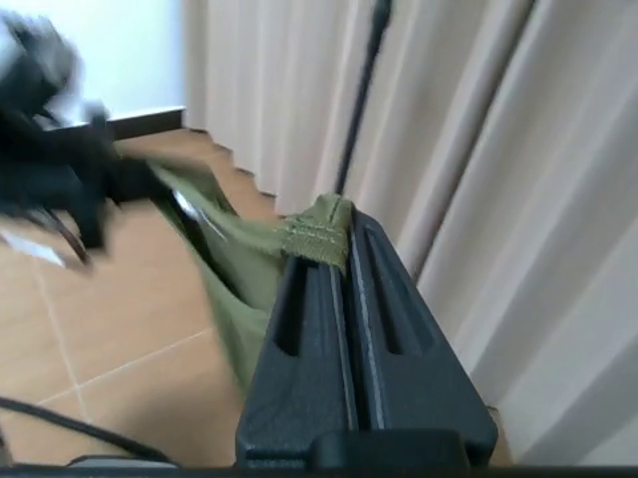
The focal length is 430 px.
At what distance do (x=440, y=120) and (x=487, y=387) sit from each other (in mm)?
621

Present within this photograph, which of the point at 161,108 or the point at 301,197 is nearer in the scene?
the point at 301,197

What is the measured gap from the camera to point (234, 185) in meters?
1.560

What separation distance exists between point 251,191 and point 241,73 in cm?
42.8

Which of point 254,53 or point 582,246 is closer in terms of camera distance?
point 582,246

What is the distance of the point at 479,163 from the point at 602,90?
230 millimetres

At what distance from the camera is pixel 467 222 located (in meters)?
0.902

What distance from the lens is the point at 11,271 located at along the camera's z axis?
47.99 inches

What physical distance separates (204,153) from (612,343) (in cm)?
141.8

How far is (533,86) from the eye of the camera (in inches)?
27.75

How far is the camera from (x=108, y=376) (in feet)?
3.372

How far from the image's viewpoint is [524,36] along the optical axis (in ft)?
2.306

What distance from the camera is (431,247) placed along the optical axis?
1038mm

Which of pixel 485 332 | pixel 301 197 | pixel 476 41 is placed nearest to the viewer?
pixel 476 41

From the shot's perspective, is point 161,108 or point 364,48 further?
point 161,108

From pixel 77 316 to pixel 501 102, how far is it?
1.121 metres

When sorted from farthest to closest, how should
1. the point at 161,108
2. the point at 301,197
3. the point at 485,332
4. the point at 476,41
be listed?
the point at 161,108 > the point at 301,197 > the point at 485,332 > the point at 476,41

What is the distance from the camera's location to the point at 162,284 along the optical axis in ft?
4.006

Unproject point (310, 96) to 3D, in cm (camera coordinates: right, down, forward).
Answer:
(-2.2, -36.0, 109.9)

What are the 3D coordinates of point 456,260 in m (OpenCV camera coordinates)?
(0.298, 0.048, 0.954)

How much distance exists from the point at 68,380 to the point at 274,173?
0.775 metres

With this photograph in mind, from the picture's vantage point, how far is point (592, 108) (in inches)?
26.90

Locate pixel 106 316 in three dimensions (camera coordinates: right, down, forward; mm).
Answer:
(-567, 208, 1142)
